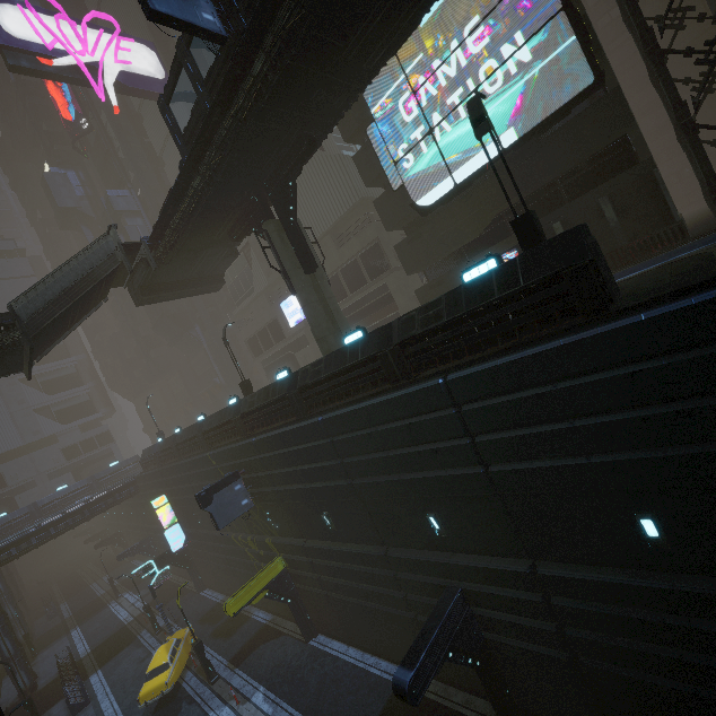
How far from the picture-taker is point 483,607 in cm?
1186

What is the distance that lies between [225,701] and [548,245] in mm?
25957

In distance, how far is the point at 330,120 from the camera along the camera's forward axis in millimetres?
15560

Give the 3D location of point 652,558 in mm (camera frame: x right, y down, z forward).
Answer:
(6790, 4621, 8320)

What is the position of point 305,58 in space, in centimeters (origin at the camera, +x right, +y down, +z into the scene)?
(-173, -994, 1200)

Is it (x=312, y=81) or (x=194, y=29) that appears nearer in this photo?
(x=194, y=29)

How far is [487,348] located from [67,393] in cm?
8321

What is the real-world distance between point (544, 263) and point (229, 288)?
137 feet

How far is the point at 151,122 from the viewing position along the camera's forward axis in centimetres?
4303

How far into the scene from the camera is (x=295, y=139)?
51.1 feet

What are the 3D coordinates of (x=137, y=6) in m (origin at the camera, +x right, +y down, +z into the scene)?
(-23.14, -36.91, 38.02)

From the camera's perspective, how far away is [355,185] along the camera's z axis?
27.9 meters

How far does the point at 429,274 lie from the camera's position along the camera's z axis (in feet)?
74.6

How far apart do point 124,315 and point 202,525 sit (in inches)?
1718

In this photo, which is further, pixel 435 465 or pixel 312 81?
pixel 312 81

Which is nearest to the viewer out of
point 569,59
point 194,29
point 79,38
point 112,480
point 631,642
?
point 631,642

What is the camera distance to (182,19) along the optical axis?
10529mm

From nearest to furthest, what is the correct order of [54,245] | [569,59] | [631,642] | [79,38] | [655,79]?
[631,642]
[569,59]
[655,79]
[79,38]
[54,245]

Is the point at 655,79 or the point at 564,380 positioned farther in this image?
the point at 655,79

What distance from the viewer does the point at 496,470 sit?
32.8 ft

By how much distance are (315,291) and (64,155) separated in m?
65.6

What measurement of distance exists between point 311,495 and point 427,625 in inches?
281

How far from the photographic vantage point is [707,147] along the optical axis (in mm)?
42673
